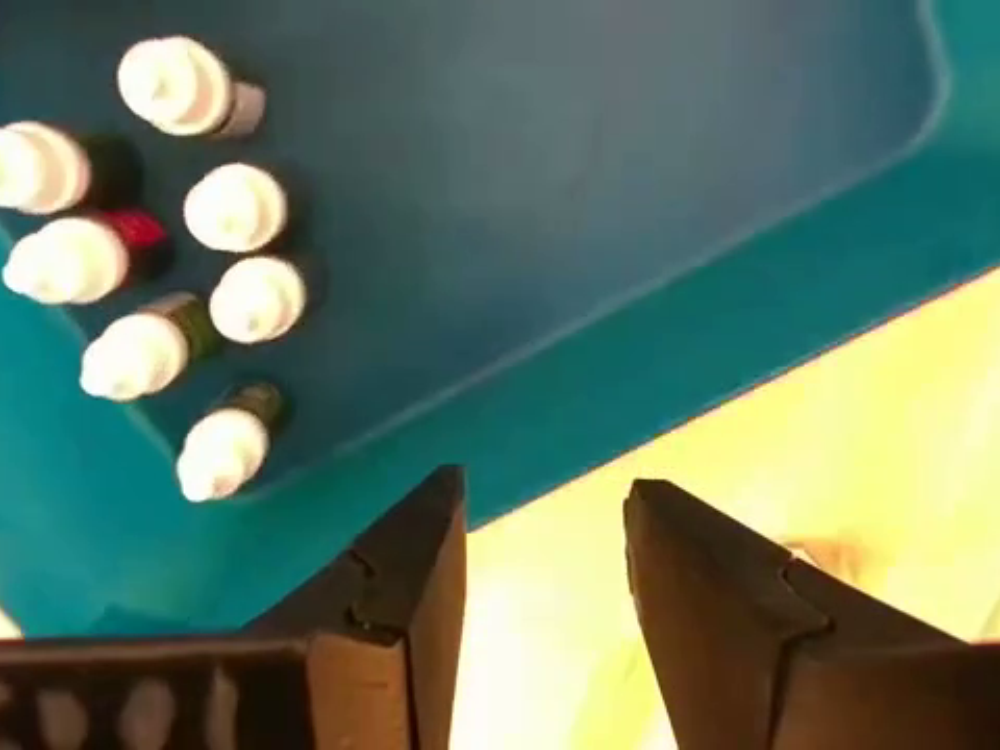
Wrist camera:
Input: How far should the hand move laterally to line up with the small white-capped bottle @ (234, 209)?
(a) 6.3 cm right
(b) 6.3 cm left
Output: b
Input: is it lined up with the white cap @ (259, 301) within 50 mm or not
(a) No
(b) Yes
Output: a
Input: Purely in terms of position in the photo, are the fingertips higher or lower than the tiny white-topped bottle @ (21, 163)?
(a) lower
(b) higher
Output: a
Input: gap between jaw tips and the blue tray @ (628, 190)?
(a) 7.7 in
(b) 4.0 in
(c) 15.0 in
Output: b
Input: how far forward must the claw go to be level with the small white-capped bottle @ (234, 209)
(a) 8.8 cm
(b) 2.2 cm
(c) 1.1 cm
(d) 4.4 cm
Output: d
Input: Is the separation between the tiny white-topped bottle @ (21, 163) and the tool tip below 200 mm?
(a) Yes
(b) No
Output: a
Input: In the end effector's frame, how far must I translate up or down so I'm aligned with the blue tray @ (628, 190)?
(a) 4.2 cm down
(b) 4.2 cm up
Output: b
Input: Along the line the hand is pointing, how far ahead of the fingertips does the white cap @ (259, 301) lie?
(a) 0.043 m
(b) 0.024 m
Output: a
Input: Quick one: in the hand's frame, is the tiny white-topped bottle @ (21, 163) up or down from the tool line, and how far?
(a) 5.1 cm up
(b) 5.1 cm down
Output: a
